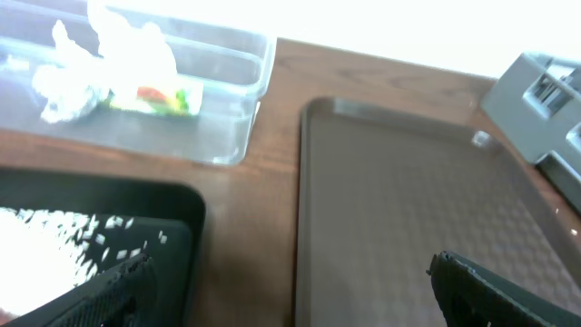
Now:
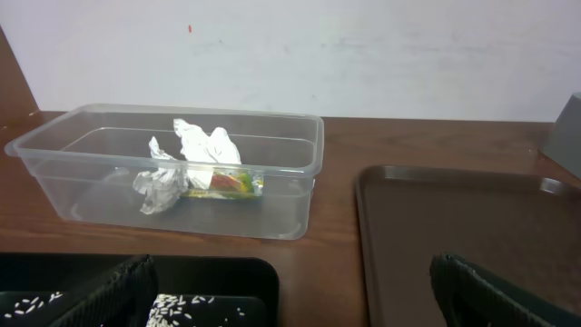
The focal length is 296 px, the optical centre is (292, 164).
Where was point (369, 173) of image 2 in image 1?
[318, 104]
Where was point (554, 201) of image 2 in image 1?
[479, 153]
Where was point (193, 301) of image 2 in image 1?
[109, 221]
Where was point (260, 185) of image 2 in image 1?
[197, 103]
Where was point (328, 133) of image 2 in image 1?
[279, 54]
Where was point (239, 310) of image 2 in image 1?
[161, 233]
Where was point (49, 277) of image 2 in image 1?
out of view
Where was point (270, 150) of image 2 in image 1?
[213, 62]
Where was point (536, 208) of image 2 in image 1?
[464, 158]
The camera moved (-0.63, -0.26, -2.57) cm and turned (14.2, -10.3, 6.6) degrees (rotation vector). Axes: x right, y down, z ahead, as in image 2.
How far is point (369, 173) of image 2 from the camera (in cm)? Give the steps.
Same point in image 1: (318, 104)
Lens distortion: small
Without the rotation = (318, 104) rotated by (-14.2, 10.3, -6.6) degrees = (369, 172)
Disparity in y = 172 - 173 = -1 px, too small to triangulate
Depth by eye ≈ 42.9 cm
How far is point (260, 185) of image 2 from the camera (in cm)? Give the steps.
Same point in image 1: (197, 103)
Lens distortion: small
Without the rotation = (197, 103) rotated by (-14.2, 10.3, -6.6) degrees = (252, 186)
Disparity in x = 252 - 260 = -8 px, too small to triangulate
Depth by eye ≈ 28.1 cm
